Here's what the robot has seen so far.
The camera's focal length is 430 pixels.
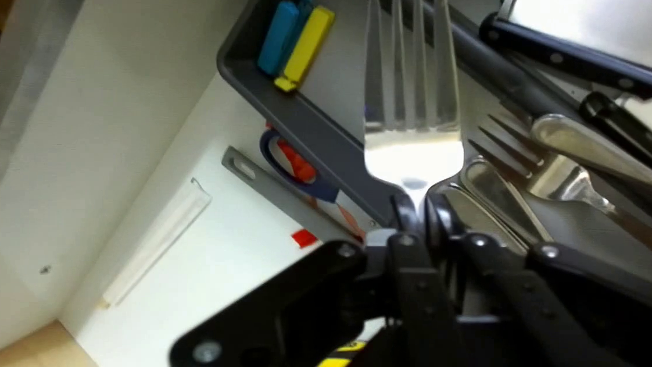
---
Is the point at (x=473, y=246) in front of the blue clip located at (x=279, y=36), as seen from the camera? yes
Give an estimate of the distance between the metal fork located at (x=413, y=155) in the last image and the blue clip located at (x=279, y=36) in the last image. 0.169 metres
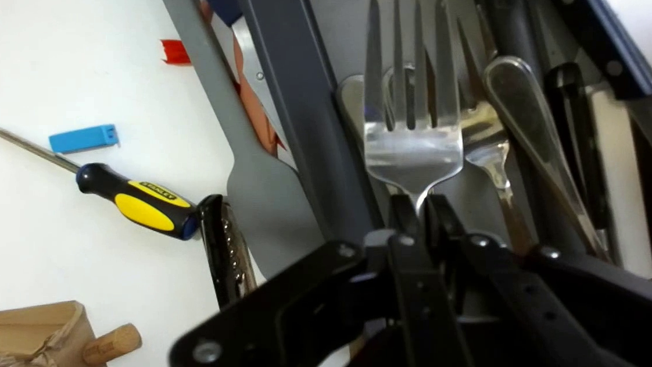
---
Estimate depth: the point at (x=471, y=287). 0.115 metres
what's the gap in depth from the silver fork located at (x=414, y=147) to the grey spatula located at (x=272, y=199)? 0.108 metres
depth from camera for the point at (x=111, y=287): 0.354 metres
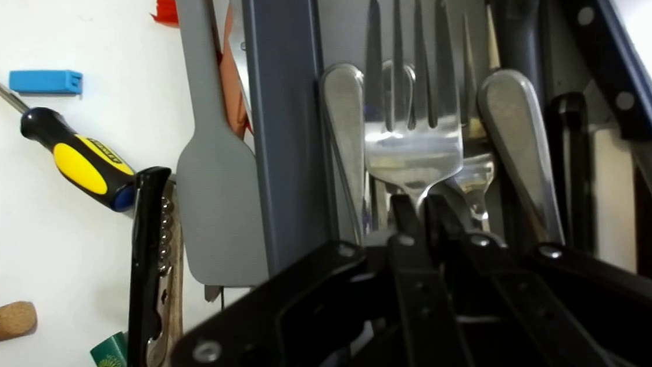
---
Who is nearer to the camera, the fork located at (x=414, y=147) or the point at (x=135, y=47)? the fork located at (x=414, y=147)
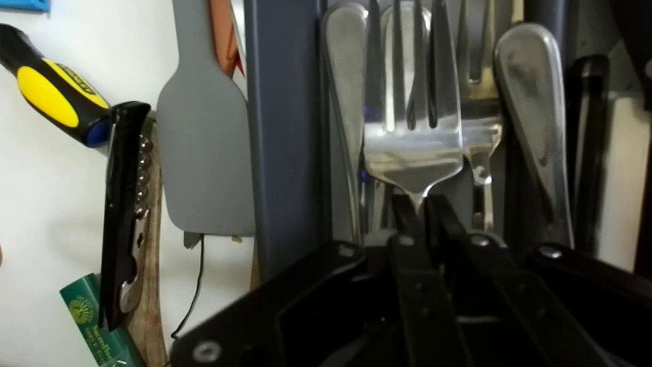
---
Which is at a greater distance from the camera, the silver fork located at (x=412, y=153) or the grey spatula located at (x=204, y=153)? the grey spatula
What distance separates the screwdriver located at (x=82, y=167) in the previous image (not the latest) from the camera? 0.257 metres
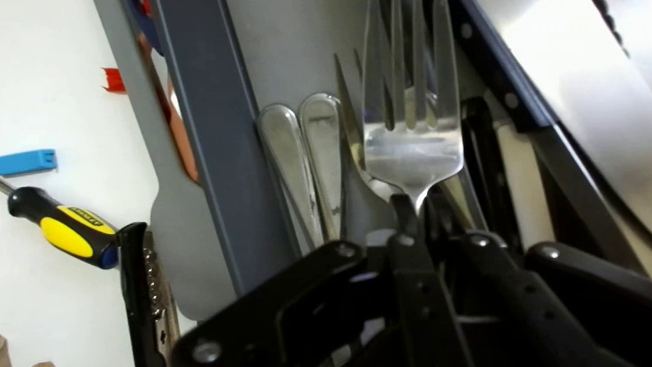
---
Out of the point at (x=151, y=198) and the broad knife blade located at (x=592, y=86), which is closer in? the broad knife blade located at (x=592, y=86)
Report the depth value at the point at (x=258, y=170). 0.245 metres
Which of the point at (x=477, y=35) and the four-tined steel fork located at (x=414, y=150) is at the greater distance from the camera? the point at (x=477, y=35)
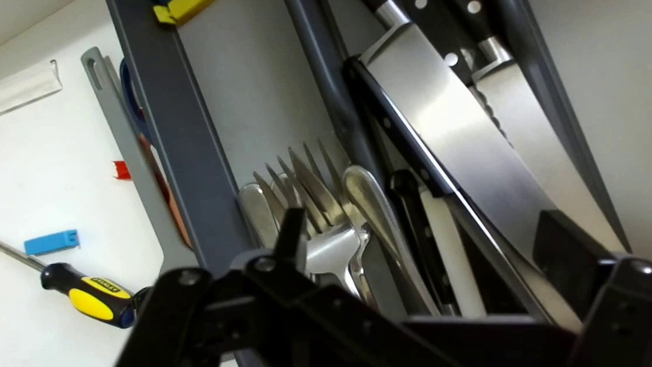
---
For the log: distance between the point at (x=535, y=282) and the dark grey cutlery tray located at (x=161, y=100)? 0.255 metres
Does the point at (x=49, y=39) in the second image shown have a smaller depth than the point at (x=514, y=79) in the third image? no
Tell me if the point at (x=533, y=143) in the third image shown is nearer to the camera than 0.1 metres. no
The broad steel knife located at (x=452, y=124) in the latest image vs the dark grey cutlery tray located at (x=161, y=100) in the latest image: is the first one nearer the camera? yes
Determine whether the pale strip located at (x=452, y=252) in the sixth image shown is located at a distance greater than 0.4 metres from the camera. no
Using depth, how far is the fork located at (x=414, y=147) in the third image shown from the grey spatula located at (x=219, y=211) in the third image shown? 0.125 metres
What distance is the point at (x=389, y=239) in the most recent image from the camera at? 0.266 metres
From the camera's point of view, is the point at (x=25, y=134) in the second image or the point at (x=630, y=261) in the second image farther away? the point at (x=25, y=134) in the second image
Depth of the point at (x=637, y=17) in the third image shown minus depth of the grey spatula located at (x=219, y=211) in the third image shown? -0.076 metres
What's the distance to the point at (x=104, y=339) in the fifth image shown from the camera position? 0.317 metres
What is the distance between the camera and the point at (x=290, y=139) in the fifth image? 0.238 metres
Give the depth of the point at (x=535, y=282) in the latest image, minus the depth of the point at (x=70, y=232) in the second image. -0.123 metres
